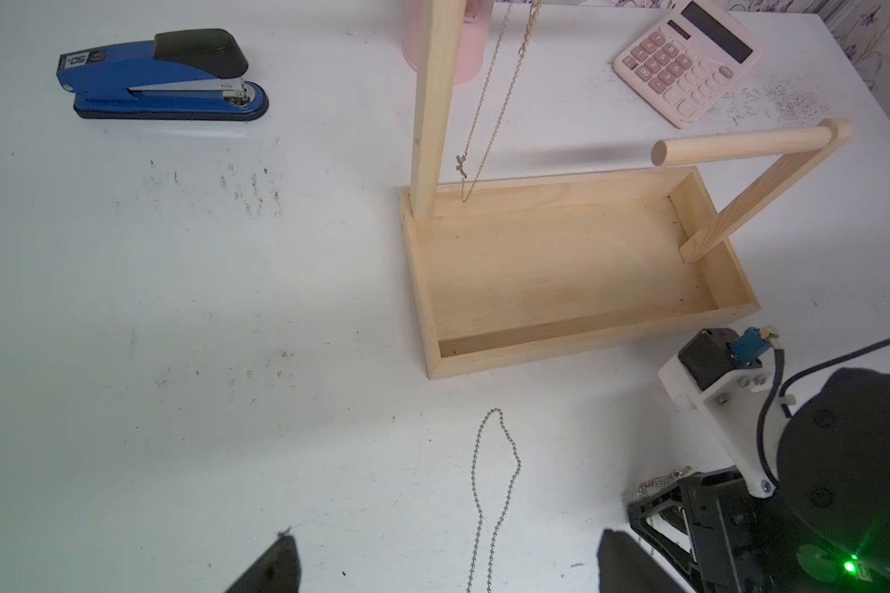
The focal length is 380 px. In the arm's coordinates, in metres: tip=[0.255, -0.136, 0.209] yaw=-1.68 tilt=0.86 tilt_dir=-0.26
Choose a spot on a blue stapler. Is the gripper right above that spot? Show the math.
Blue stapler: pixel (173, 76)
Going straight down, the gripper lands at: (410, 515)
Offset right in the picture ≈ -0.214 m
Offset up in the picture ≈ 0.321 m
Picture right, in the arm's axes = (cos(yaw), sin(yaw)) = (cos(-1.68), sin(-1.68)) = (-0.109, -0.994)
Picture up, in the arm's axes = (-sin(yaw), cos(yaw)) = (0.994, -0.109)
Move = offset right · picture right + offset up · picture up = -0.214 · (-0.109, -0.994) + 0.321 · (0.994, -0.109) = (0.342, 0.178) m
New position = tip + move = (0.255, -0.136) + (0.342, 0.178) = (0.597, 0.042) m
Length of the move = √(0.342² + 0.178²) = 0.386 m
Lined up (within 0.02 m)? 0.386 ≥ 0.02, so no
